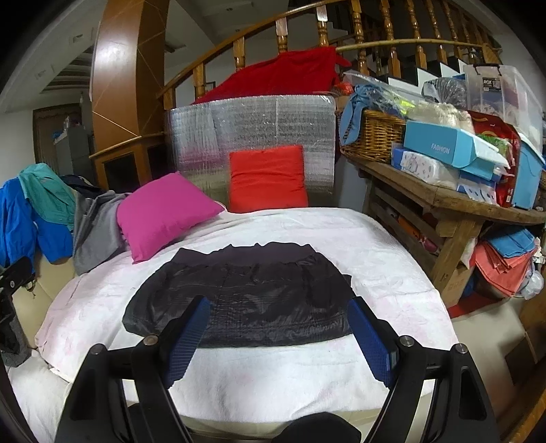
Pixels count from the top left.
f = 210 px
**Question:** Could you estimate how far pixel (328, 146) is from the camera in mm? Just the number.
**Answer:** 1090

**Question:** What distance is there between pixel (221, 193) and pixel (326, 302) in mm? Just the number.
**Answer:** 1059

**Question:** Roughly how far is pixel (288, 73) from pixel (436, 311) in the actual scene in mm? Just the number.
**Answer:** 1264

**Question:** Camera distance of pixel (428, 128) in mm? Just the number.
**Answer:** 466

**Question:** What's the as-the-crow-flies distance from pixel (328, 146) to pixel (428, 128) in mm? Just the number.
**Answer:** 676

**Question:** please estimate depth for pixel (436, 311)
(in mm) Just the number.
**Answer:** 400

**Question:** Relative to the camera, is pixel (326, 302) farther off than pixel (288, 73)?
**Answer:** No

